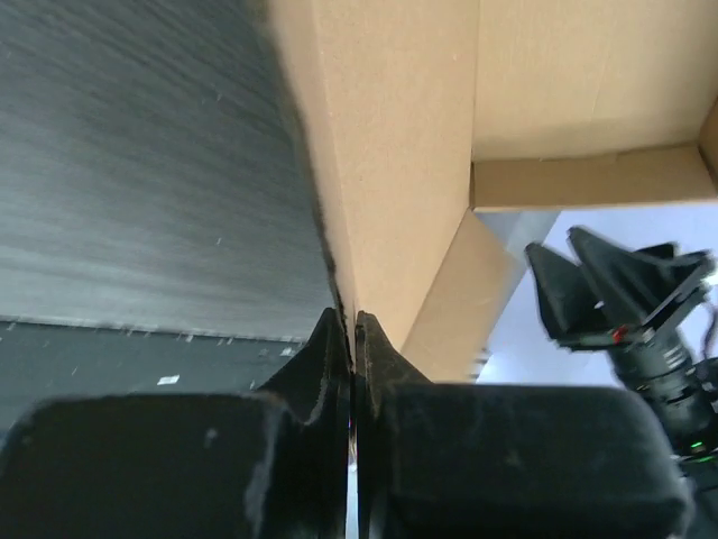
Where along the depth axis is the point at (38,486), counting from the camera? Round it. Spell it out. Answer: three centimetres
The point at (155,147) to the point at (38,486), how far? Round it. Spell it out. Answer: nineteen centimetres
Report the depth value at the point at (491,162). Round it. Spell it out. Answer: forty-one centimetres
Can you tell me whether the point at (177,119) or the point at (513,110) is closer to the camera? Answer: the point at (177,119)
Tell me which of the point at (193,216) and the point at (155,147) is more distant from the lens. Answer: the point at (193,216)
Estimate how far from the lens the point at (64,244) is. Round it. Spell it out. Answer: eighteen centimetres
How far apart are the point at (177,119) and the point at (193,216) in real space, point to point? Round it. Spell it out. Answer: five centimetres
